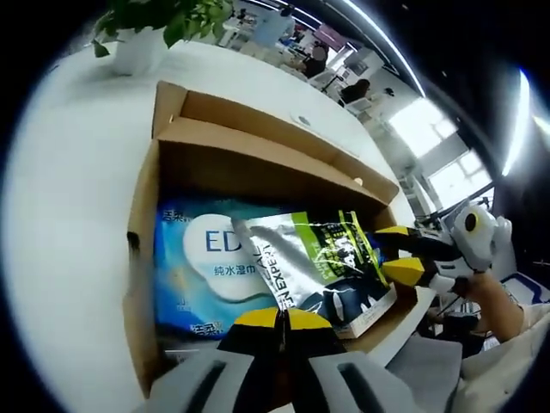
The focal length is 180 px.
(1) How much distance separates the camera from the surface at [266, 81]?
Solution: I'd estimate 469 millimetres.
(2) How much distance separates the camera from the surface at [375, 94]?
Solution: I'd estimate 2332 millimetres.
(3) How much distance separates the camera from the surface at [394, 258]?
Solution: I'd estimate 220 millimetres.
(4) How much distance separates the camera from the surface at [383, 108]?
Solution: I'd estimate 2538 millimetres.
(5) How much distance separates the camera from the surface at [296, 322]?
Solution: I'd estimate 86 millimetres.
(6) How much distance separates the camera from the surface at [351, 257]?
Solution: I'd estimate 174 millimetres.
